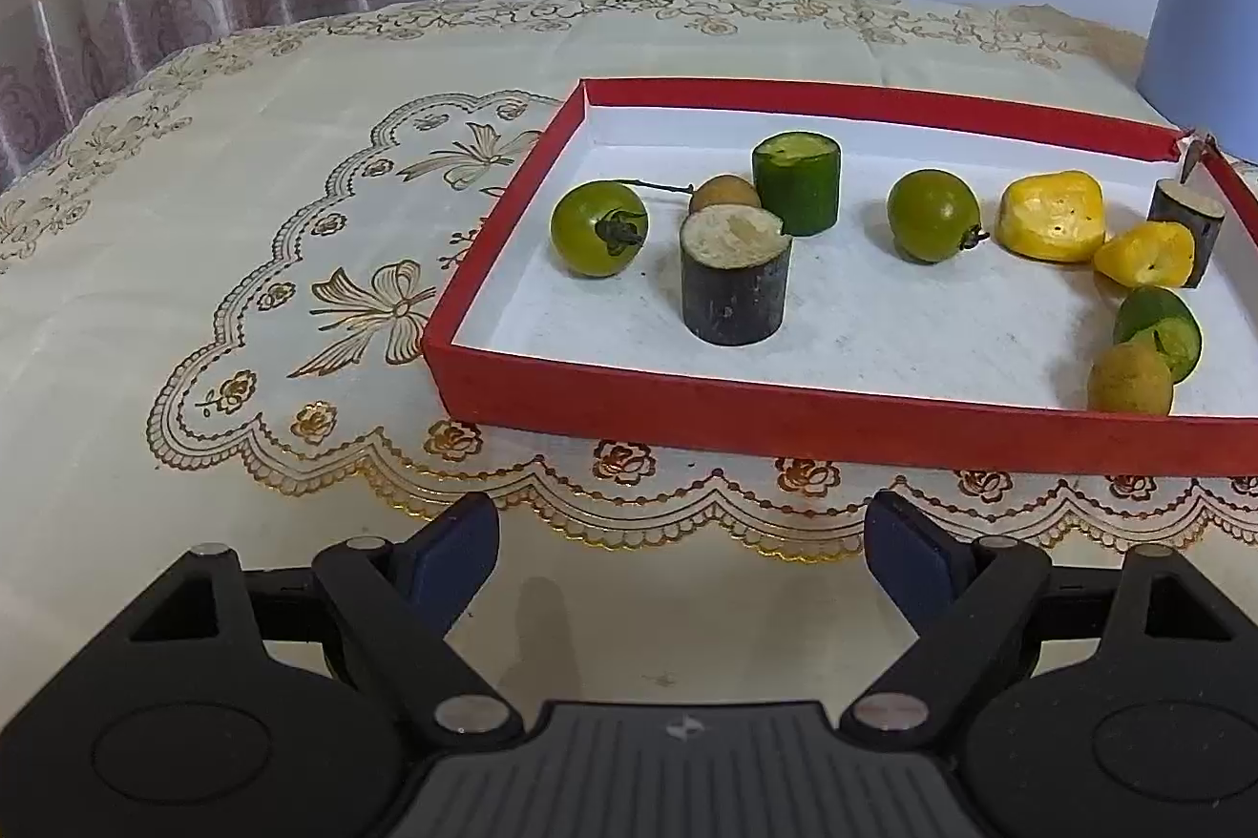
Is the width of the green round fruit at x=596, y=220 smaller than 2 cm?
no
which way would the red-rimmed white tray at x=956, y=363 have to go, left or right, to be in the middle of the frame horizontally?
left
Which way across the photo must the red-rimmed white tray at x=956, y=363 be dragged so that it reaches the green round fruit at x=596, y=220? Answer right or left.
left
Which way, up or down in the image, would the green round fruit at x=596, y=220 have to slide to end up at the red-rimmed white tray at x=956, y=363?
down
